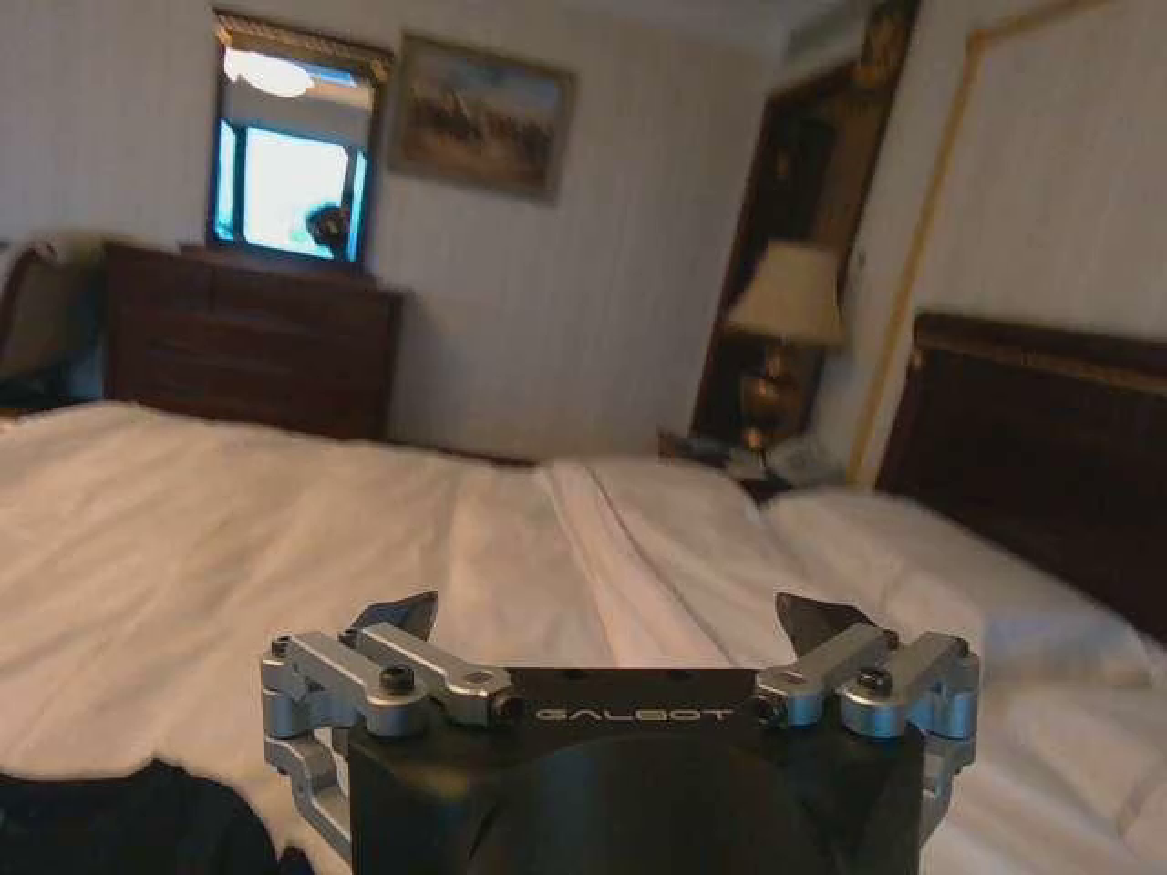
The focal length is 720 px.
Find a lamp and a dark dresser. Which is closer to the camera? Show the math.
Lamp: at (786, 299), depth ≈ 234.6 cm
Dark dresser: at (247, 338), depth ≈ 294.4 cm
Depths: 234.6 < 294.4
Closer to the camera: lamp
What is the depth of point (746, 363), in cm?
358.5
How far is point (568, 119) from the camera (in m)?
3.378
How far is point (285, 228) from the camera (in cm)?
327.6
